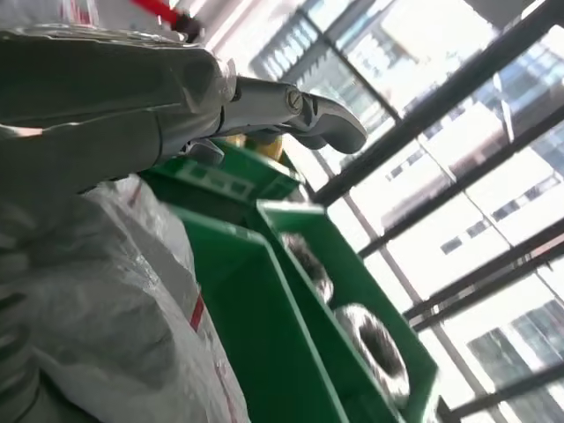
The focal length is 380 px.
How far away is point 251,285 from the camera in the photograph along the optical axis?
0.49 meters

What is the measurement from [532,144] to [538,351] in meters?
1.06

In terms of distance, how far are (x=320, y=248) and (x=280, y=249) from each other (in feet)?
0.78

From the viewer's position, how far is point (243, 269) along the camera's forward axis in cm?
50.9

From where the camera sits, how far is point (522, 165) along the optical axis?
214.8cm

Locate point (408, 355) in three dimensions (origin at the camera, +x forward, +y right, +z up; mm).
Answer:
(661, 213, -245)

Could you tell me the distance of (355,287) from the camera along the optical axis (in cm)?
72.9

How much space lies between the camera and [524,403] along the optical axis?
6.063ft

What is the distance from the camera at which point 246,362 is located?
1.474 ft

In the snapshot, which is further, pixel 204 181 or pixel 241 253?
pixel 204 181

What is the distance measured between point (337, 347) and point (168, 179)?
0.40 metres

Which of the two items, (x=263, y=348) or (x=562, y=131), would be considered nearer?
(x=263, y=348)

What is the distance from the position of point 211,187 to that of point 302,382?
0.43 metres

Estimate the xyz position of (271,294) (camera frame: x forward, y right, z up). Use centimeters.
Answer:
(46.9, -1.3, -10.3)

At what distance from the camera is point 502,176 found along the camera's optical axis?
2.18 metres

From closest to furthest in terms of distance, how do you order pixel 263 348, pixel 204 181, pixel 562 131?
pixel 263 348
pixel 204 181
pixel 562 131

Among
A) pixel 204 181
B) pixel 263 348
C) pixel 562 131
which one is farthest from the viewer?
pixel 562 131

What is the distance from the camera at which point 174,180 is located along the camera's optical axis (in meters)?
0.67

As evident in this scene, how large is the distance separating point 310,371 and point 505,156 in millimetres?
2187

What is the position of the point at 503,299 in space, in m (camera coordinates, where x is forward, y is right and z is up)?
(2.013, 1.120, -0.446)

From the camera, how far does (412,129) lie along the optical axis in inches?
91.17

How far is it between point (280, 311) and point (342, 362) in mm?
110
